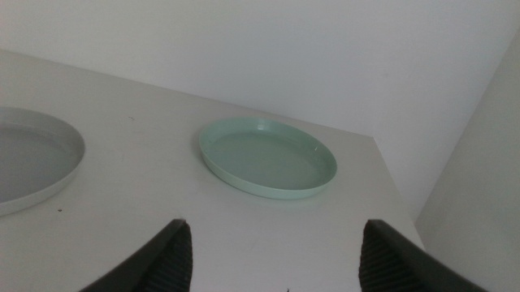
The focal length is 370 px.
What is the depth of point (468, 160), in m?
0.63
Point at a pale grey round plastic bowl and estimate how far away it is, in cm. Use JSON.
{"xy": [42, 144], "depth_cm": 41.8}
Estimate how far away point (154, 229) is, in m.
0.34
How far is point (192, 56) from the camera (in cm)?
62.0
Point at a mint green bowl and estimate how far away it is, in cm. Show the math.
Pixel: (264, 156)
Edges: (199, 139), (333, 177)
Size in pixels = √((333 − 199)² + (177 − 139)²) = 139 px
Actual size ≈ 18.2 cm
Distance from the camera = focal length × actual size / size in pixels = 370 × 18.2 / 139 = 48.4 cm
